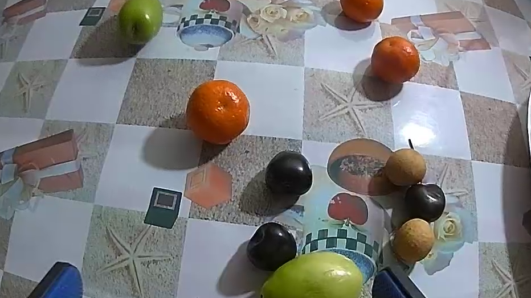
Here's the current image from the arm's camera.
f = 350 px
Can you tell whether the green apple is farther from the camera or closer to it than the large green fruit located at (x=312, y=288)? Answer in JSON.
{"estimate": "farther"}

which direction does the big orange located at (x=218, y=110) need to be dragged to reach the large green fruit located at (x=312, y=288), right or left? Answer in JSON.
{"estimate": "right"}

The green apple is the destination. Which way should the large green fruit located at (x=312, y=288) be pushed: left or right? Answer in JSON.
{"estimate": "left"}

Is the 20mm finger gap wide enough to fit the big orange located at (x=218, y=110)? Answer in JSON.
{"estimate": false}

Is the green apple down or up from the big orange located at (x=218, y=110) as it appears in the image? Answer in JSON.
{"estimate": "up"}

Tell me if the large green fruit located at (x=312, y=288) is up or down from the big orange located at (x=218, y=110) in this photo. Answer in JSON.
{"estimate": "down"}

